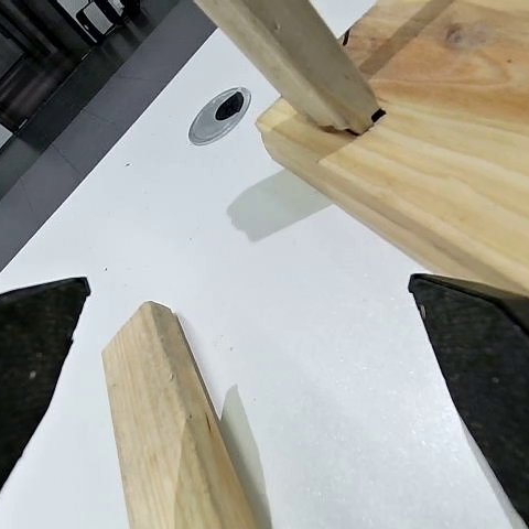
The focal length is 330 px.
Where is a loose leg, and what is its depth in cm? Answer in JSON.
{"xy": [170, 441], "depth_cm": 12.9}
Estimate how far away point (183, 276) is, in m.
0.21
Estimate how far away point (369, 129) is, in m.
0.15
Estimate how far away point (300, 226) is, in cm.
17.9
